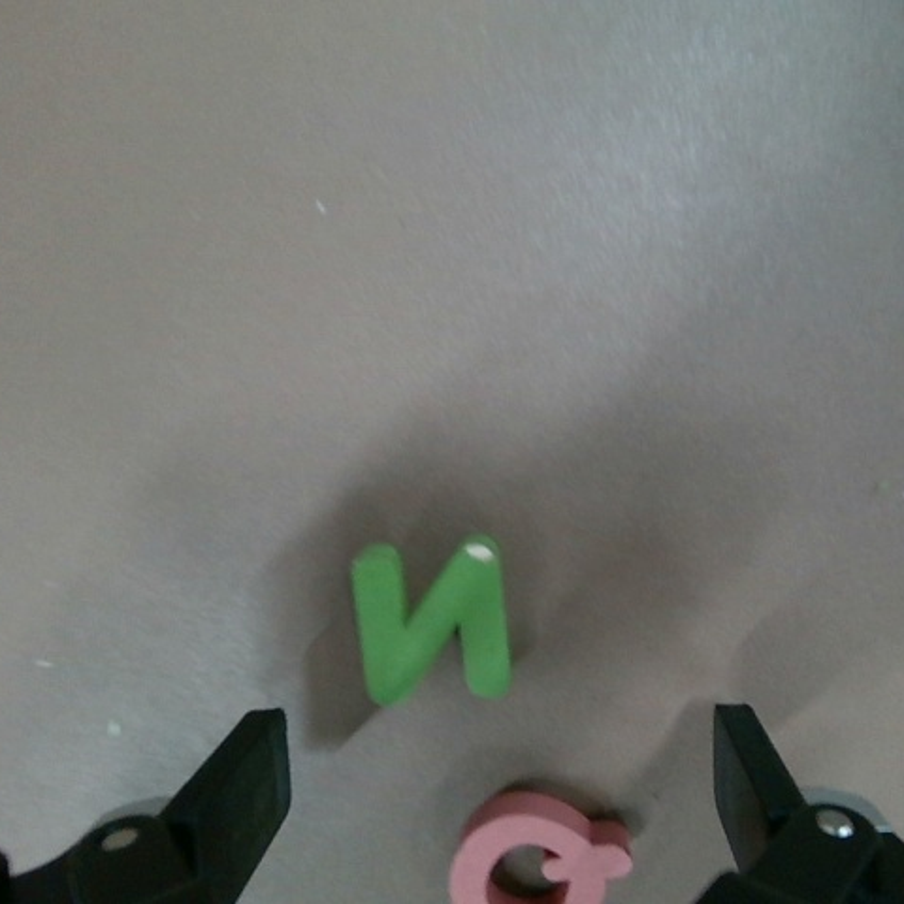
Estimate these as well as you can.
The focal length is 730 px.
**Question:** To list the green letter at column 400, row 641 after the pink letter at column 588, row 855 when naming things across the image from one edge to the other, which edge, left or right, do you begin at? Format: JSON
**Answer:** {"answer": "right"}

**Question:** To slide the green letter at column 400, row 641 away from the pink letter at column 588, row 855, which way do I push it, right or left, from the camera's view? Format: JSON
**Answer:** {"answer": "left"}

